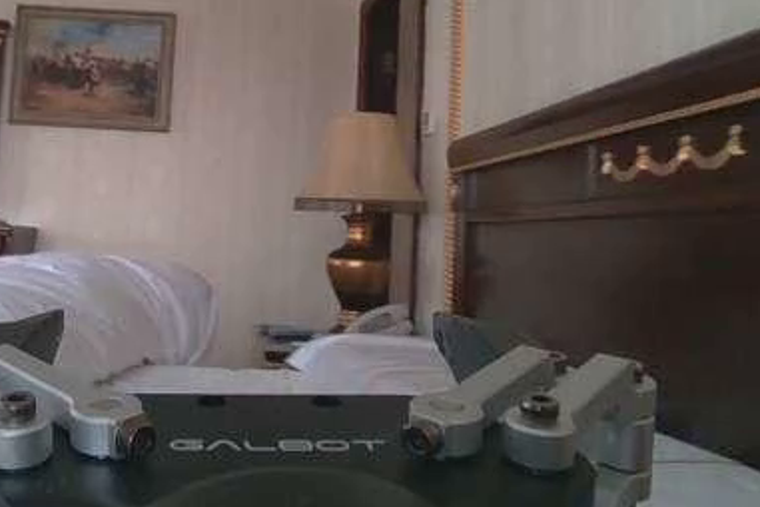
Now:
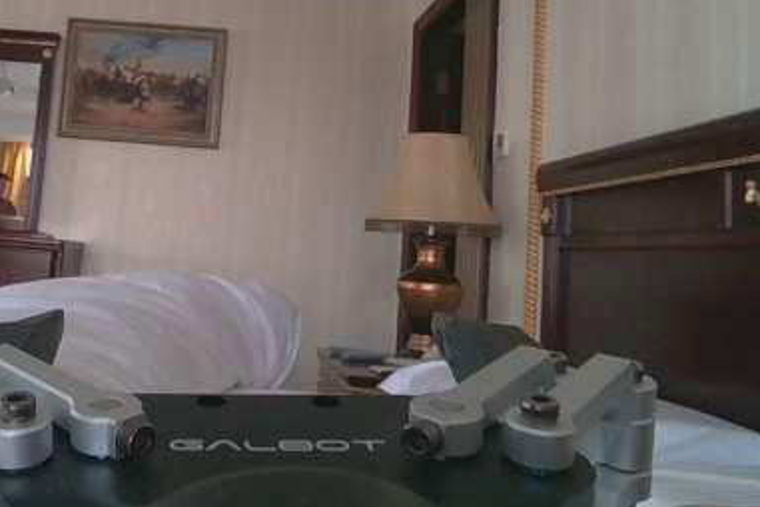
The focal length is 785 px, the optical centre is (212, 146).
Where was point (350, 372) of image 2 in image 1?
[271, 347]
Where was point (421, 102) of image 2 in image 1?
[367, 82]
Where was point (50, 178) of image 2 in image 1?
[2, 164]
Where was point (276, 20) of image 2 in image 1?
[224, 4]
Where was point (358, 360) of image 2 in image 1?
[283, 336]
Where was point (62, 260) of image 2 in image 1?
[12, 245]
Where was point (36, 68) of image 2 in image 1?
out of view
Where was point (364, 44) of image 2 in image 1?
[311, 26]
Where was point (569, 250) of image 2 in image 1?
[476, 224]
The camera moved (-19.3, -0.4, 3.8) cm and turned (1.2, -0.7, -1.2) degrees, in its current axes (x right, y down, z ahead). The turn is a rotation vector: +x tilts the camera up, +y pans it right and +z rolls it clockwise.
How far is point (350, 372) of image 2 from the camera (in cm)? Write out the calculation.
Same point in image 1: (271, 347)
Lens distortion: small
With the camera's turn undone = (271, 347) rotated by (-1.2, 0.7, 1.2) degrees = (277, 366)
Shift in x = 277 - 350 = -73 px
Pixels from centre = 277 - 212 = 65 px
Depth = (focal length * move right - pixels from centre * move ahead) / shift = (785 * (-19.3) - 65 * 3.8) / (-73) = (-15150.5 - 247) / (-73) = -15397.5 / (-73) = 210.9 cm
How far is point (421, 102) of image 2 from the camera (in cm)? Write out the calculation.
Same point in image 1: (367, 82)
Lens distortion: small
With the camera's turn undone = (367, 82) rotated by (-1.2, 0.7, 1.2) degrees = (378, 102)
Shift in x = 378 - 421 = -43 px
Pixels from centre = 378 - 212 = 166 px
Depth = (focal length * move right - pixels from centre * move ahead) / shift = (785 * (-19.3) - 166 * 3.8) / (-43) = (-15150.5 - 630.8) / (-43) = -15781.3 / (-43) = 367.0 cm
